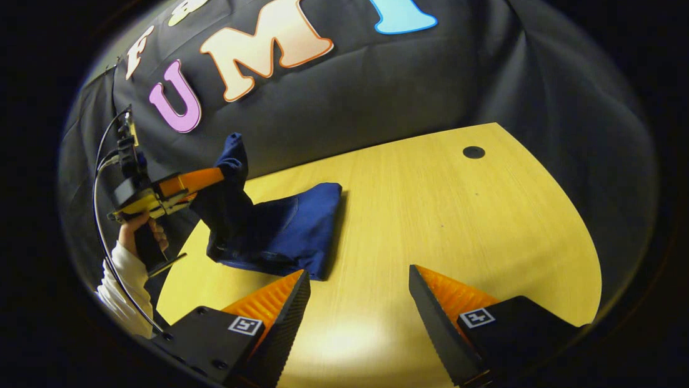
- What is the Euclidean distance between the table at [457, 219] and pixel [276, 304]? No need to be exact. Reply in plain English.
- The Euclidean distance from the table at [457, 219] to pixel [276, 304] measures 33 cm.
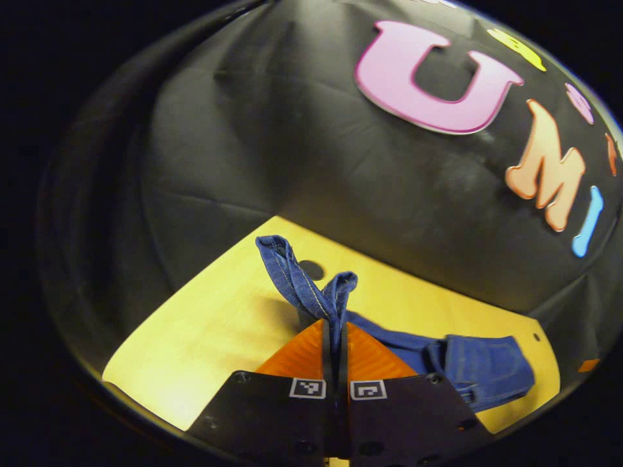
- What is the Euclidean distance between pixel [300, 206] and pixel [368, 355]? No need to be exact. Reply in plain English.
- The Euclidean distance from pixel [300, 206] to pixel [368, 355] measures 31 cm.
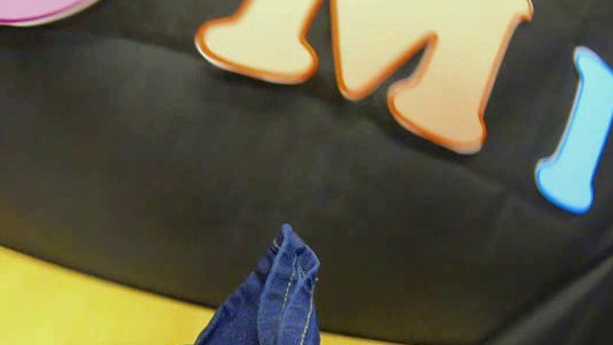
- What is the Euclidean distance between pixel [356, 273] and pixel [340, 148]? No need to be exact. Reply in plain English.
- The Euclidean distance from pixel [356, 273] to pixel [340, 148] measures 18 cm.
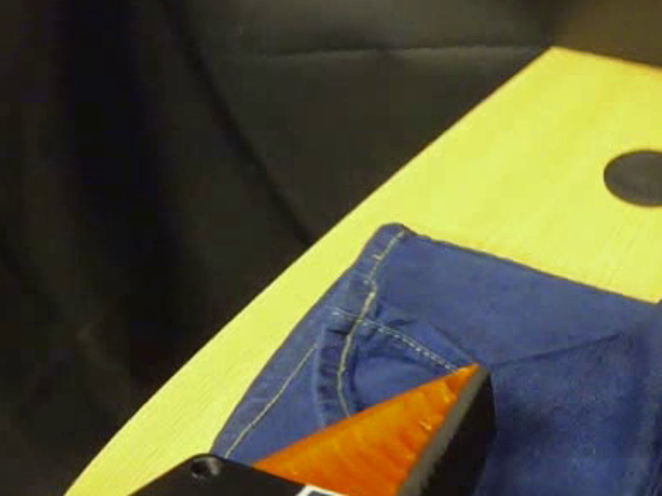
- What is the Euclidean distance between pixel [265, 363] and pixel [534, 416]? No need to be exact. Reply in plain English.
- The Euclidean distance from pixel [265, 363] to pixel [534, 416] measures 12 cm.
